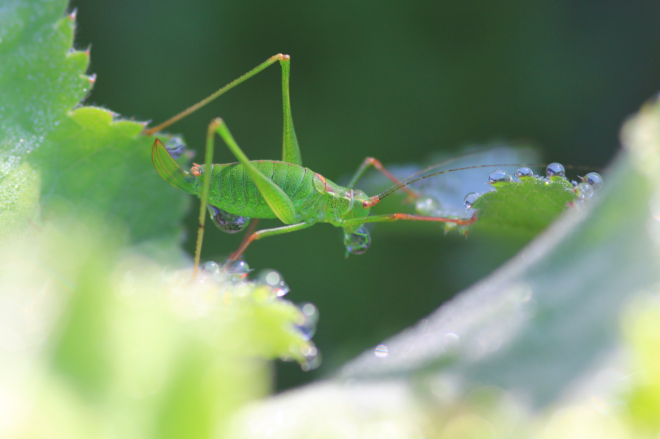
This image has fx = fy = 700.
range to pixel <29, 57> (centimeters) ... 3.7
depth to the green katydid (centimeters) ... 5.4
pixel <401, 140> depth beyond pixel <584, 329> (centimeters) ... 3.0
